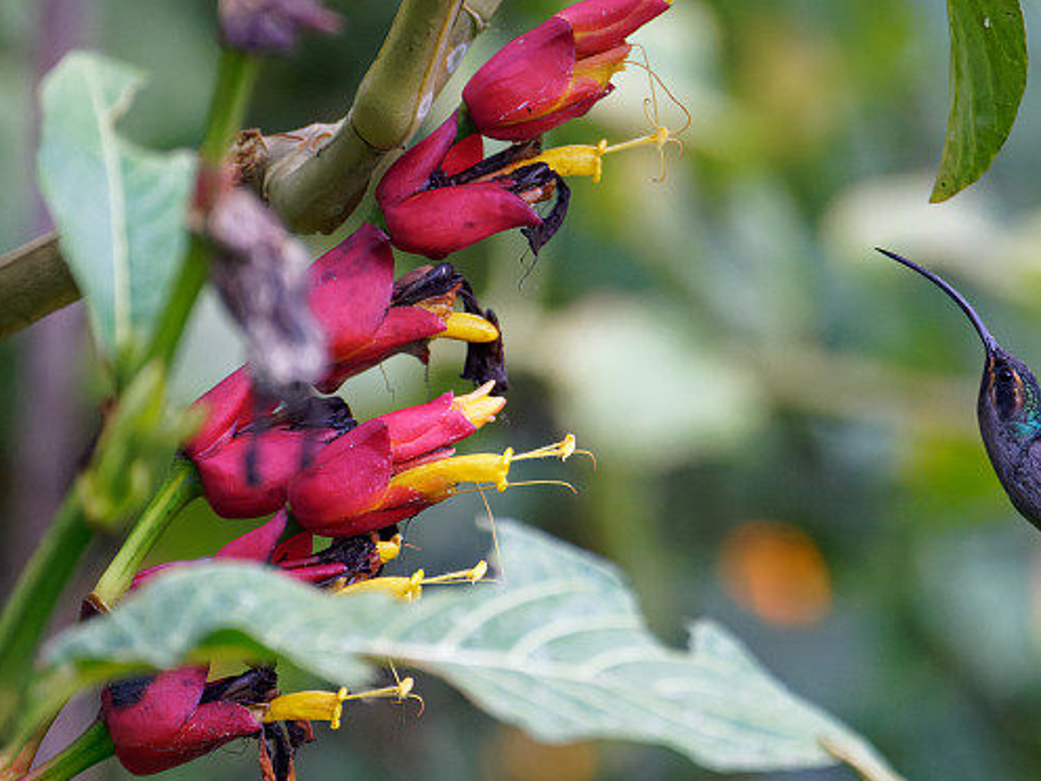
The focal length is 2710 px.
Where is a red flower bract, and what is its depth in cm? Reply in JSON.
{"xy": [378, 462], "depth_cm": 60.2}
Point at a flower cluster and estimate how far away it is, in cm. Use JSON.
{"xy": [406, 446], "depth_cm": 62.4}
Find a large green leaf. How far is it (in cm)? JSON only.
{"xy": [542, 674], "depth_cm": 56.7}
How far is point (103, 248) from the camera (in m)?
0.509
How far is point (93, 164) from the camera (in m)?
0.531
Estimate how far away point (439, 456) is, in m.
0.631
